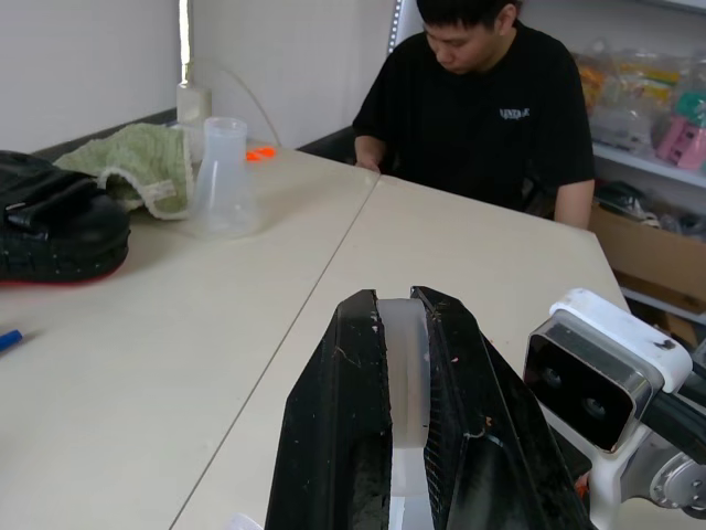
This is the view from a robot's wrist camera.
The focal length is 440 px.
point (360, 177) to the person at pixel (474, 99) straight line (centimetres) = 38.3
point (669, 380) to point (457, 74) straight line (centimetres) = 94.5
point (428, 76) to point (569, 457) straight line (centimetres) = 95.8
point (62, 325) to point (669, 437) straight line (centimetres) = 42.4
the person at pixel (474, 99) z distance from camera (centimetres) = 96.1
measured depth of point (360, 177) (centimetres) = 77.7
